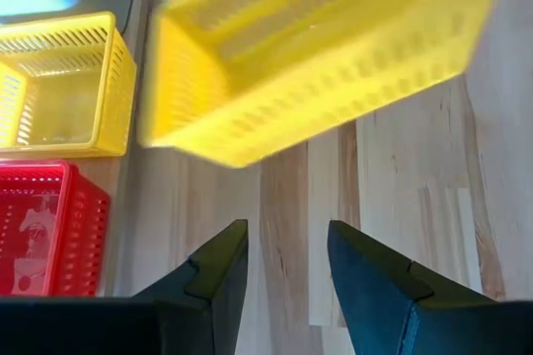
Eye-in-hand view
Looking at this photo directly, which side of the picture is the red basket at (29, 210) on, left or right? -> Left.
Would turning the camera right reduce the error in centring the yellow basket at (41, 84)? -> No.
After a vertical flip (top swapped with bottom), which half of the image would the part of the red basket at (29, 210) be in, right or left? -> Left.
